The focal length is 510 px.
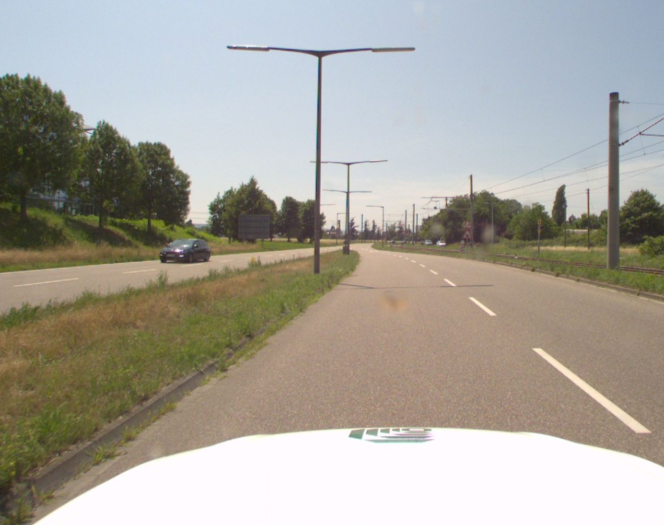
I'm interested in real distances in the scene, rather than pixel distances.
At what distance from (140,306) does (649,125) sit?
19390mm

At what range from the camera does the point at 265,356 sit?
22.5 feet

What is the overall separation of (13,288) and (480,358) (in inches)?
557

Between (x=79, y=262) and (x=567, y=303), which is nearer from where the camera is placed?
(x=567, y=303)

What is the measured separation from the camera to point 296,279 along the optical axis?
51.8 feet

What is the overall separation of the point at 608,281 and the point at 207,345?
11.8m

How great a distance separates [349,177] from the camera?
4774cm

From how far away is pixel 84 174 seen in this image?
47166mm

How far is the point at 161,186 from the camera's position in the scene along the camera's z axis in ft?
180

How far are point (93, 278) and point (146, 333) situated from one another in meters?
13.2

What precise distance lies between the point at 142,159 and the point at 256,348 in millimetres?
52874

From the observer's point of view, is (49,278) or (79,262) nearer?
(49,278)

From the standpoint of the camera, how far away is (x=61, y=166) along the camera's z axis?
38.0 m

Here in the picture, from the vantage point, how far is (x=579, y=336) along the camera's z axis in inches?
285

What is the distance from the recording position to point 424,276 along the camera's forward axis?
19531 mm

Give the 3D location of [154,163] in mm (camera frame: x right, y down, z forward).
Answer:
(-18658, -10564, 56292)

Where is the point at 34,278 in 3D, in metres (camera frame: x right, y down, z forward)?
(-10.14, 0.50, 18.77)

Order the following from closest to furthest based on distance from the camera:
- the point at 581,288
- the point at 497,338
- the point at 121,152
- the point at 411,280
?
the point at 497,338
the point at 581,288
the point at 411,280
the point at 121,152

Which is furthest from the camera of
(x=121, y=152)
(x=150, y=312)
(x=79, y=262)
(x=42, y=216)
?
(x=121, y=152)

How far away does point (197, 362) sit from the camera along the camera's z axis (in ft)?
19.8

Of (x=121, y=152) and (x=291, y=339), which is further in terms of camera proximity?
(x=121, y=152)

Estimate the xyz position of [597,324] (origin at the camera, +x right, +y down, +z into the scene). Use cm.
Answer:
(443, 102, 805)

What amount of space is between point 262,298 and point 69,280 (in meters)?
9.95
